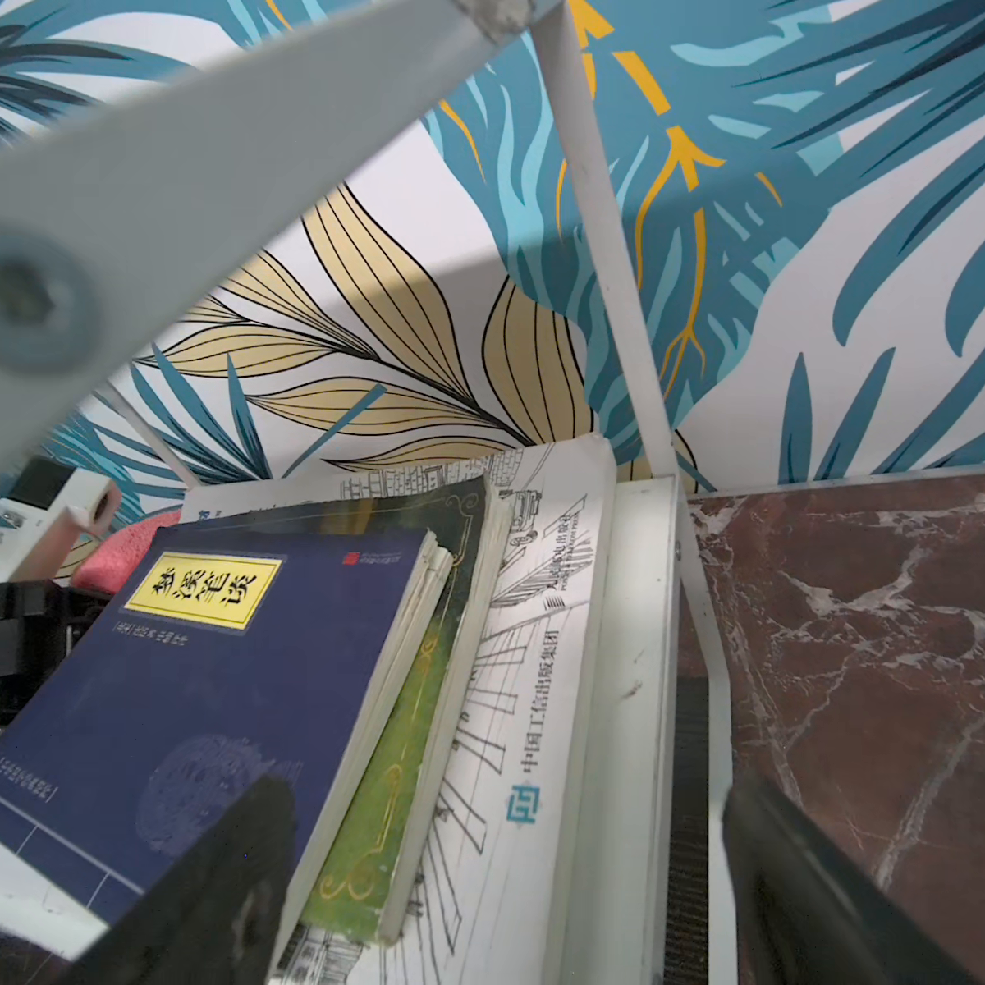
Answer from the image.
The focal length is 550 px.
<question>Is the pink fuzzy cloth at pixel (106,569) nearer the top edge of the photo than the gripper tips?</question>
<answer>yes</answer>
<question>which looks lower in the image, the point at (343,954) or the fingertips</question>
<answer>the point at (343,954)</answer>
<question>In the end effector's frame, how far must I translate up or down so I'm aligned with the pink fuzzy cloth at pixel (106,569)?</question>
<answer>down 10.3cm</answer>
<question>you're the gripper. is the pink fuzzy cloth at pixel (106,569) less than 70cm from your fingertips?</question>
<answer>yes</answer>
